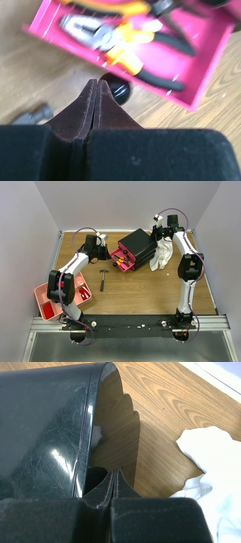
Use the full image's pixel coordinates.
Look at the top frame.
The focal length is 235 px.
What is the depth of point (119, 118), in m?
0.09
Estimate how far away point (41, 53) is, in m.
0.26
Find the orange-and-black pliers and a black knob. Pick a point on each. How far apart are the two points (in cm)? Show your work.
Orange-and-black pliers: pixel (112, 38), depth ≈ 20.6 cm
Black knob: pixel (117, 89), depth ≈ 20.6 cm
Gap across the image ≈ 4.5 cm
Depth gap = 20.6 - 20.6 = 0.0 cm
Straight-line distance = sqrt(gap across the image^2 + depth gap^2) = sqrt(4.5^2 + 0.0^2) = 4.5 cm
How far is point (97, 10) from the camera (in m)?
0.20
